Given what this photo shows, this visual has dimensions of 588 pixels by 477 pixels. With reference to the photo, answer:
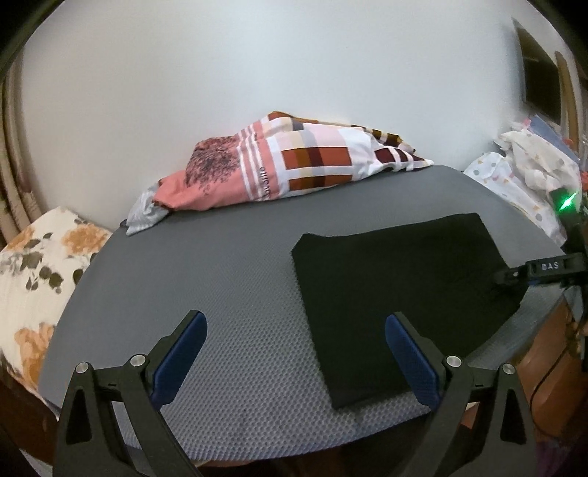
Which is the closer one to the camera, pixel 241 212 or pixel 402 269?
pixel 402 269

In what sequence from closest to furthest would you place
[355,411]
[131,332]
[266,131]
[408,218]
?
[355,411] → [131,332] → [408,218] → [266,131]

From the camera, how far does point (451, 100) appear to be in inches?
23.38

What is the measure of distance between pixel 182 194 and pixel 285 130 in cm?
31.5

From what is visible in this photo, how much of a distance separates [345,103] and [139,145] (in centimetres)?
66.2

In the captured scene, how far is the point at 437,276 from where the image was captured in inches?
9.56

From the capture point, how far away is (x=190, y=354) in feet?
0.284

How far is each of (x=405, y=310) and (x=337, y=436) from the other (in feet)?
0.502

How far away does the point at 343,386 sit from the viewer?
0.181 meters

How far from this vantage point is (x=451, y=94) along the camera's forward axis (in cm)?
57.8

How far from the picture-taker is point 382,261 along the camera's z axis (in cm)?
27.7

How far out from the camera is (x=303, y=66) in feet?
1.648

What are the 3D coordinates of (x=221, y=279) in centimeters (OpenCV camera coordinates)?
(-11.5, 4.8, 33.9)

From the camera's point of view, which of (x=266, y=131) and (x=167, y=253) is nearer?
(x=167, y=253)

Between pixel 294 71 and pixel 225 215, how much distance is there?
18.34 inches

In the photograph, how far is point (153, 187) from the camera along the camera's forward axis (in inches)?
21.43

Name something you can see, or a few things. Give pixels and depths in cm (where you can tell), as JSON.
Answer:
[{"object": "floral cushion", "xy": [33, 279]}, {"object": "grey mat", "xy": [206, 279], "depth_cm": 34.2}, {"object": "black pants", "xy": [401, 290], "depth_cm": 24.5}]

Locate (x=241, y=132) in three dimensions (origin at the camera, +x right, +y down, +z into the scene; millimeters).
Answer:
(-153, -334, 577)
